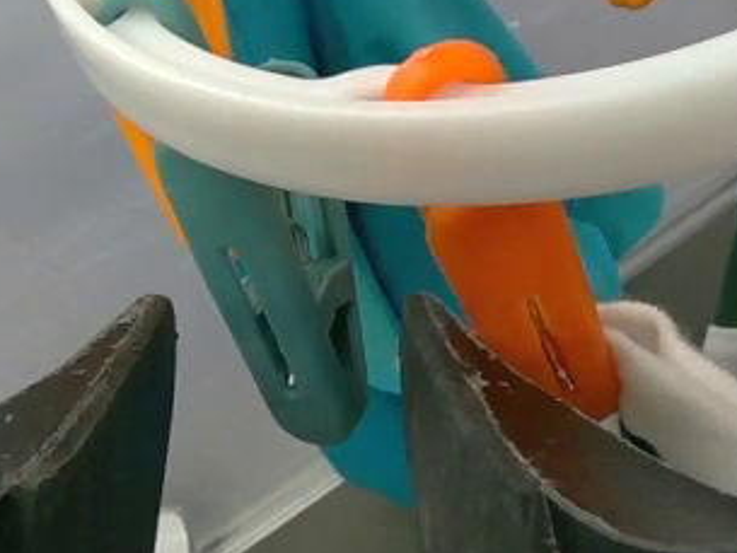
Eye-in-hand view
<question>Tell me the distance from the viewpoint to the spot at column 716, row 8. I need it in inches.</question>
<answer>28in.</answer>
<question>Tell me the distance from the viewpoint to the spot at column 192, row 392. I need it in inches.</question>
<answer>25in.</answer>
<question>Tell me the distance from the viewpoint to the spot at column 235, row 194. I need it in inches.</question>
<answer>5in.</answer>
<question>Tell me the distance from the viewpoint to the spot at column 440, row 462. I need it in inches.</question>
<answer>4in.</answer>
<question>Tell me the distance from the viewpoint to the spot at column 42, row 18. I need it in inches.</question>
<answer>19in.</answer>
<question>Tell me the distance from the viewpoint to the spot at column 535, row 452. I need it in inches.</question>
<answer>3in.</answer>
